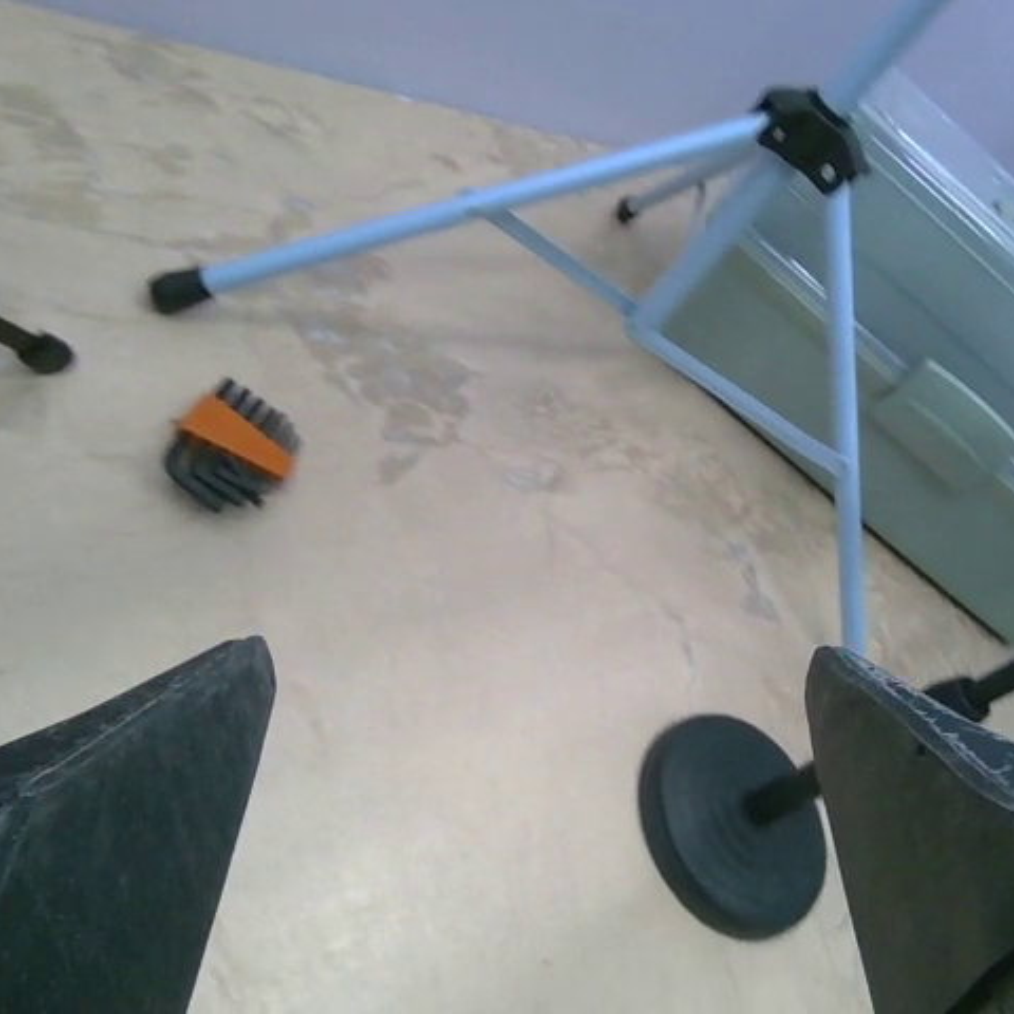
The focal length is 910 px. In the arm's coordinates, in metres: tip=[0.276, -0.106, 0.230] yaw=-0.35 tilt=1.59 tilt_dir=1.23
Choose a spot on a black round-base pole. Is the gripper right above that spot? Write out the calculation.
Black round-base pole: at (740, 865)
Spot straight below the gripper: (188, 994)
Error right in the image ~ 0.227 m
Error up in the image ~ 0.086 m
Image right, in the arm's axes = (cos(yaw), sin(yaw)) = (cos(-0.35), sin(-0.35)) = (0.939, -0.343)
Image up, in the arm's axes = (-sin(yaw), cos(yaw)) = (0.343, 0.939)
Move = error right * image right + error up * image up = 0.227 * (0.939, -0.343) + 0.086 * (0.343, 0.939) = (0.243, 0.003) m
Target = tip + move = (0.276, -0.106) + (0.243, 0.003) = (0.519, -0.103) m
Distance to move = sqrt(0.243**2 + 0.003**2) = 0.243 m
Lined up (within 0.02 m)? 0.243 >= 0.02, so no
